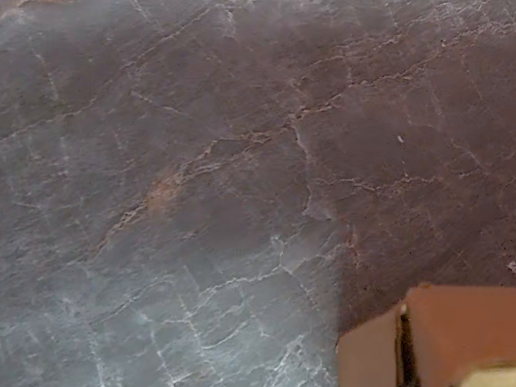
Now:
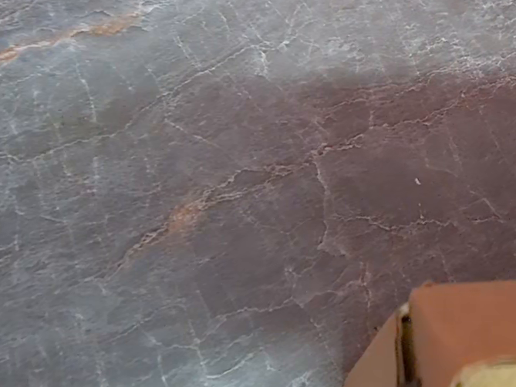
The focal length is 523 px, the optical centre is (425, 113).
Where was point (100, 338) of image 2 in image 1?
[91, 319]
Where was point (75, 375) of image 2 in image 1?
[70, 357]
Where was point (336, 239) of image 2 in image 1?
[321, 203]
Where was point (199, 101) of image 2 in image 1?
[166, 69]
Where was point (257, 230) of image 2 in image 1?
[239, 201]
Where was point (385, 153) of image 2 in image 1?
[365, 111]
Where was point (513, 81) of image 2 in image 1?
[495, 26]
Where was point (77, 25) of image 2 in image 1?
out of view
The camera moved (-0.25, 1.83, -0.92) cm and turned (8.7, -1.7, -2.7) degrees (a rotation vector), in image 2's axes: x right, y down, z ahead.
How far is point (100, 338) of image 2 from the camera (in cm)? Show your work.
In image 1: (91, 319)
Lens distortion: small, but non-square pixels can throw off triangulation
Depth by eye: about 20.9 cm
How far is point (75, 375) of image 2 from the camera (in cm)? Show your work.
In image 1: (70, 357)
Lens distortion: small, but non-square pixels can throw off triangulation
Depth by eye: about 20.3 cm
